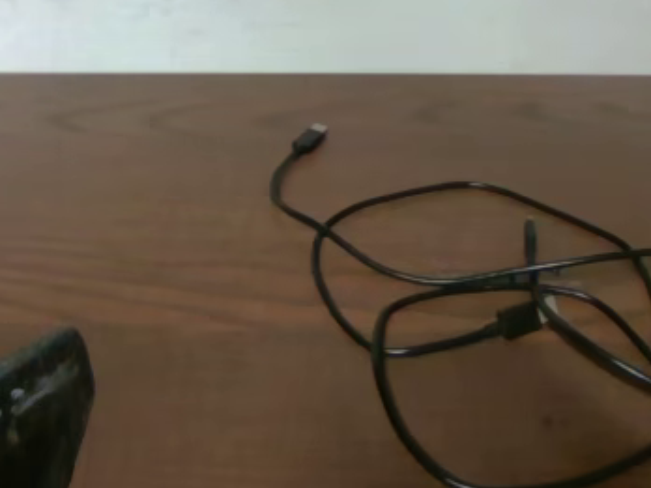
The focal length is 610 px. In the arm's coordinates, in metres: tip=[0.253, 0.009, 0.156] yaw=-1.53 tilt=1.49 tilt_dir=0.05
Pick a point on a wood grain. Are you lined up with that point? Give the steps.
Wood grain: at (21, 204)
Going straight down, the gripper lands: below the picture
Offset right in the picture ≈ -0.267 m
Offset up in the picture ≈ 0.294 m
Picture right, in the arm's axes = (cos(yaw), sin(yaw)) = (cos(-1.53), sin(-1.53)) = (0.041, -0.999)
Picture up, in the arm's axes = (-sin(yaw), cos(yaw)) = (0.999, 0.041)
Move = offset right × picture right + offset up × picture up = -0.267 × (0.041, -0.999) + 0.294 × (0.999, 0.041) = (0.283, 0.279) m
New position = tip + move = (0.253, 0.009) + (0.283, 0.279) = (0.536, 0.288) m
Length of the move = √(0.283² + 0.279²) = 0.397 m
Lined up (within 0.02 m)? 0.397 ≥ 0.02, so no
